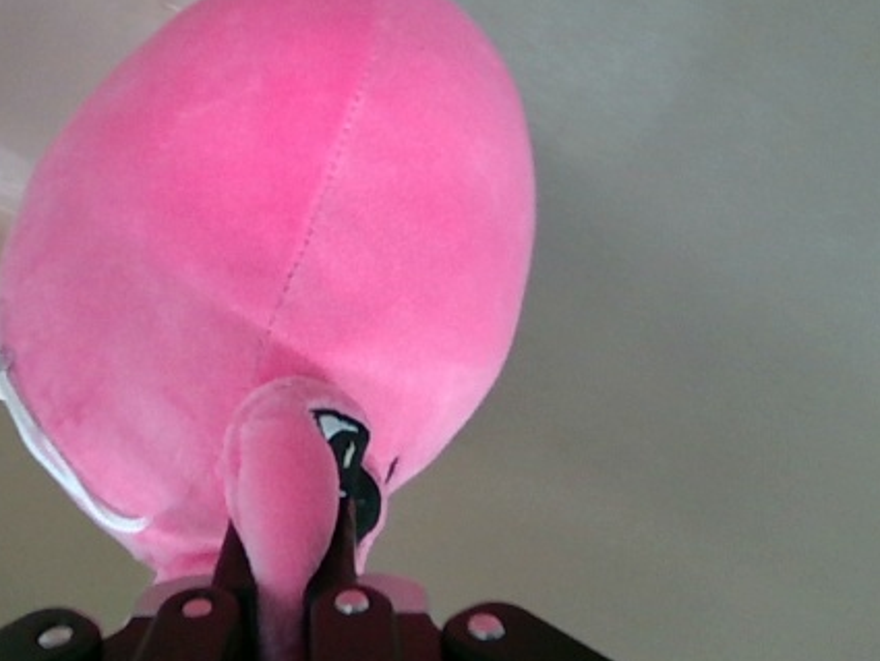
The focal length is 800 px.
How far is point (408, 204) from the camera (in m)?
0.184
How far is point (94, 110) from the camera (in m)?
0.208
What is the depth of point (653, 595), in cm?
65.8
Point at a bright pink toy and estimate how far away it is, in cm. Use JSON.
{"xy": [274, 228], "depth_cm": 17.8}
